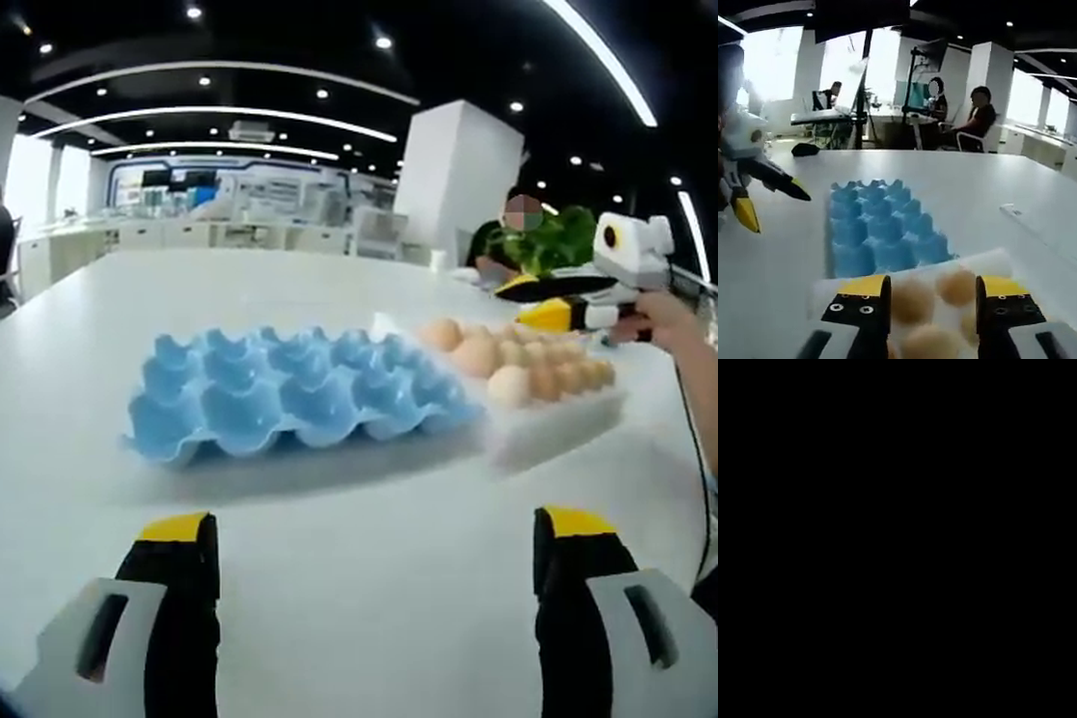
Input: Which one is more distant from the lens: the point at (880, 78) or the white tray at (992, 261)?
Output: The point at (880, 78).
Input: How far into the scene is the point at (1000, 70), counting from the camera? Round it.
Output: 3.6 m.
Input: I'm trying to tell which is farther from the camera, the point at (965, 246) or the point at (795, 64).
Output: The point at (795, 64).
Input: Between the point at (940, 30) and the point at (963, 129), which is nearer the lens?
Output: The point at (963, 129).
Input: Find the distance between the point at (1017, 219) and the camera. Round it.
Output: 0.4 m.
Input: distance the white tray at (992, 261) and the point at (940, 30)
Round it.
Output: 4.9 m.
Input: Judging from the image, how far is the point at (1017, 219) from the point at (1000, 70)? Round it.
Output: 4.5 m.
